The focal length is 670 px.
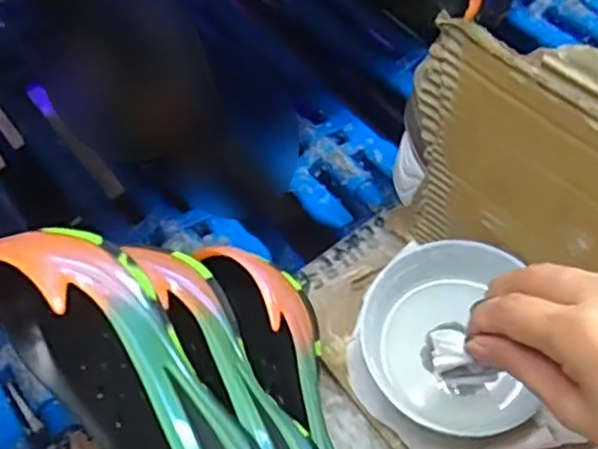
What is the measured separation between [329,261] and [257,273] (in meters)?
0.12

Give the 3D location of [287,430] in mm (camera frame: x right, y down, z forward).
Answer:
(-5, 96, 309)

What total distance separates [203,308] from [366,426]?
0.14 meters

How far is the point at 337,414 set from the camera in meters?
0.41

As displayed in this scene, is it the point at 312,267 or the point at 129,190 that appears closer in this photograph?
the point at 312,267

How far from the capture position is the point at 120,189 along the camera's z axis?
588 millimetres

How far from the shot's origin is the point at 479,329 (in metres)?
0.30

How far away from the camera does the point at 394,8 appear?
575 millimetres

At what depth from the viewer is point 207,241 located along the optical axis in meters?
0.53

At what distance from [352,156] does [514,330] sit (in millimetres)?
301

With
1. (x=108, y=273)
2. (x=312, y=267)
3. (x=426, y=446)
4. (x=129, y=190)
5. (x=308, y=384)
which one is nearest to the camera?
(x=108, y=273)

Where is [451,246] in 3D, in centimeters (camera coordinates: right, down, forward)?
(9.2, 1.4, 39.4)

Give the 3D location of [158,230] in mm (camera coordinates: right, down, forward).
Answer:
(-111, 5, 536)

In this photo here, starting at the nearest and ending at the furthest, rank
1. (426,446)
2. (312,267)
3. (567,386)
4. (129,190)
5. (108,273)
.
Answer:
(567,386) → (108,273) → (426,446) → (312,267) → (129,190)

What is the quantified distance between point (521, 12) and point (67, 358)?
0.53 metres

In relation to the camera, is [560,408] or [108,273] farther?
[108,273]

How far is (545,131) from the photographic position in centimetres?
32.5

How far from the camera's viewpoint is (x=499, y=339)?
291 millimetres

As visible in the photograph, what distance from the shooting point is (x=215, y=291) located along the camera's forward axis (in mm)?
354

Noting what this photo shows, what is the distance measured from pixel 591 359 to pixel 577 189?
11.2 cm

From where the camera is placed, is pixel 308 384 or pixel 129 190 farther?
pixel 129 190

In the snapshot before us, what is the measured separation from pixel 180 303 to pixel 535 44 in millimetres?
448

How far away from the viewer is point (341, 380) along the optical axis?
1.354 ft
